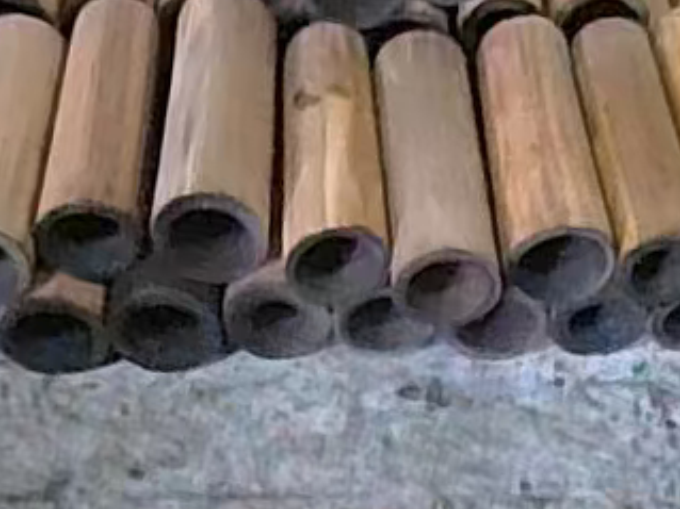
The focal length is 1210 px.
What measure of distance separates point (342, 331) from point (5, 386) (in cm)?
17.6

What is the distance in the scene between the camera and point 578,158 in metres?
0.592

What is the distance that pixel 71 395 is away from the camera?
2.016 ft

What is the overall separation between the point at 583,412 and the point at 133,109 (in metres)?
0.275

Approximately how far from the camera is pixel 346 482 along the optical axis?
1.842ft

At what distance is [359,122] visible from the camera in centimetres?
62.2

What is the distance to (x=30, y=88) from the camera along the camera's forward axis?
2.121ft

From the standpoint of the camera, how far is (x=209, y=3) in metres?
0.663

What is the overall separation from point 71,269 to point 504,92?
0.784 ft

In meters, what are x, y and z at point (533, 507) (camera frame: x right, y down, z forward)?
(0.089, 0.117, 0.547)

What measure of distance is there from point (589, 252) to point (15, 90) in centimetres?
30.7

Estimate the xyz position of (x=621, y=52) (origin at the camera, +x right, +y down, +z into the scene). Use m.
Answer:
(0.151, -0.108, 0.644)

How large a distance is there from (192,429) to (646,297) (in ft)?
0.765

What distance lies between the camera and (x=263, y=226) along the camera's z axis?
58.4 cm

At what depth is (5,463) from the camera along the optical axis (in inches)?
22.99

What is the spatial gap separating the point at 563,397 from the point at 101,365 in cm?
23.7

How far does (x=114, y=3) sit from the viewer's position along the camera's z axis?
0.678 metres

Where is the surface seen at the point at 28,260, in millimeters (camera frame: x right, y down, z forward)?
(-149, 4, 589)
